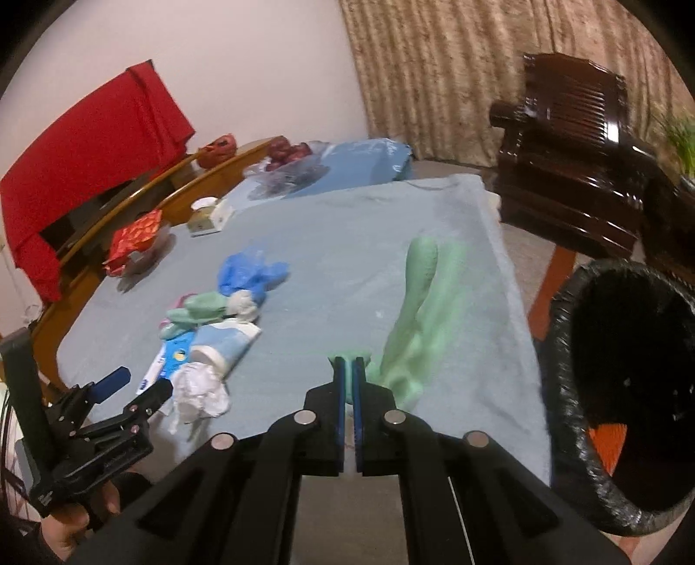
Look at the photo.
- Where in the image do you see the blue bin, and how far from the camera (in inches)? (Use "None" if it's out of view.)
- None
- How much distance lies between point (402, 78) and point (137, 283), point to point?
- About 92.4 inches.
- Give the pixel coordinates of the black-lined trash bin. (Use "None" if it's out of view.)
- (560, 347)
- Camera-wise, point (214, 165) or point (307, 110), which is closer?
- Point (214, 165).
